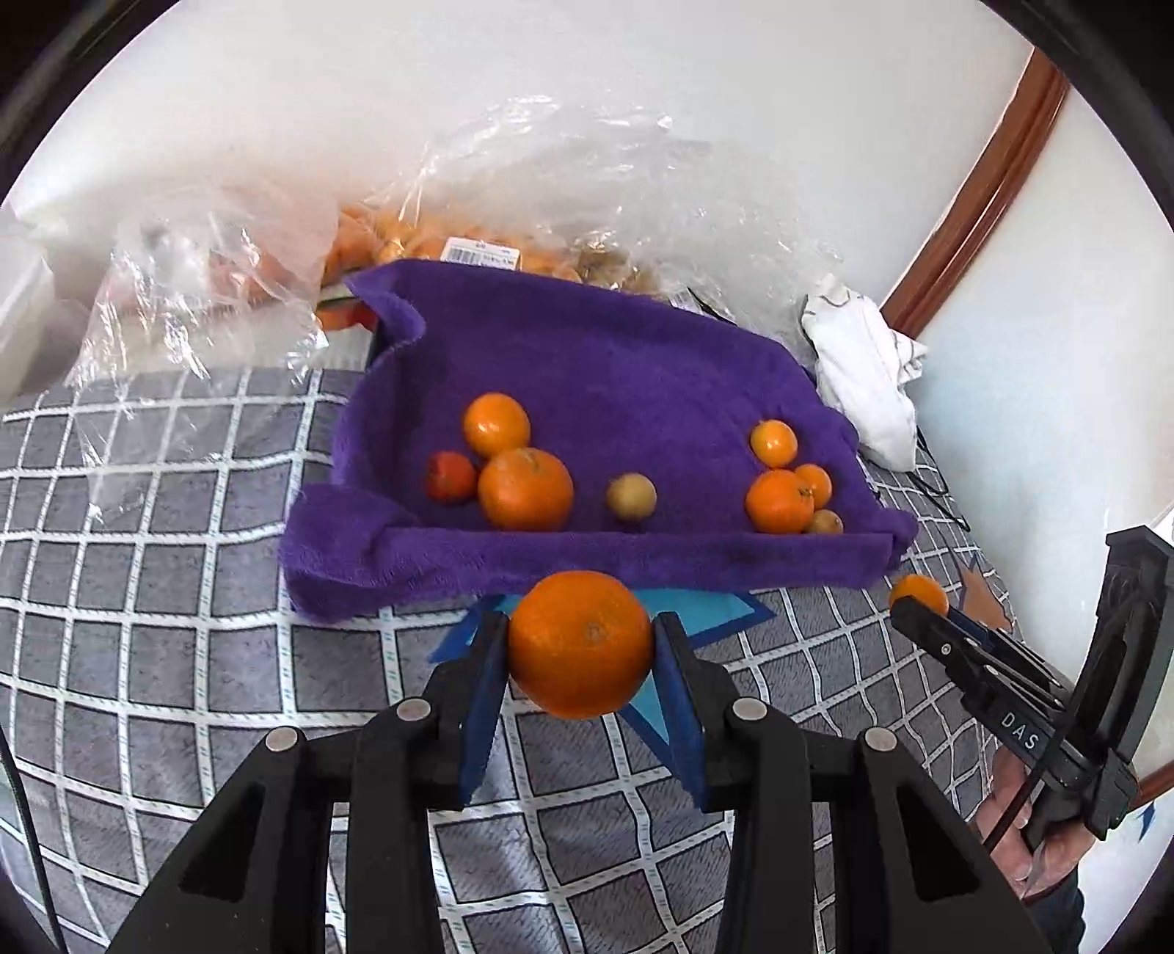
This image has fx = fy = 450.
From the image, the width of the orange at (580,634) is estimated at 0.04 m.
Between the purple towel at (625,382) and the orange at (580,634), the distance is 0.22 m.
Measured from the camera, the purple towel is 0.29 m away.
